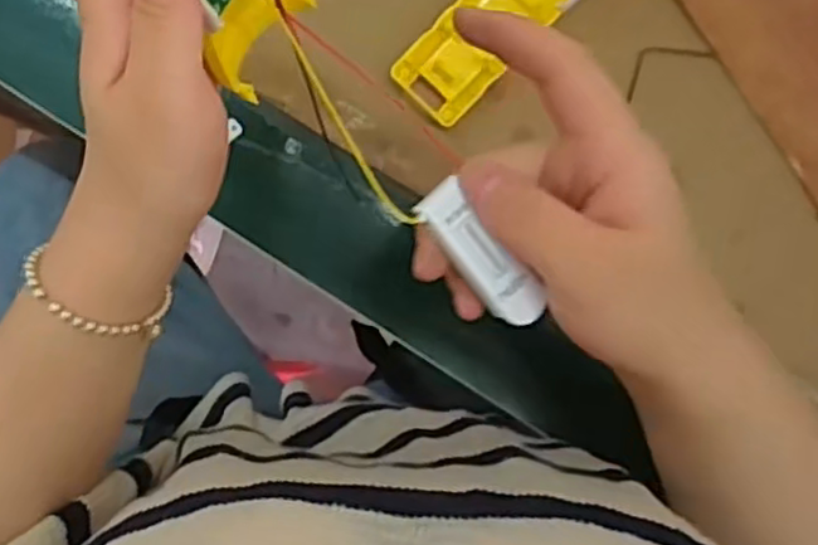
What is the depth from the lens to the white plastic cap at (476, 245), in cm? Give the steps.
Opposite edges: (431, 191), (534, 323)
True span across the view ≈ 5.9 cm
Span in pixels = √((534 - 431)² + (323 - 191)²) = 167 px
Focal length ≈ 850 px
Depth = focal length · true span / span in pixels = 850 · 5.9 / 167 = 30.0 cm
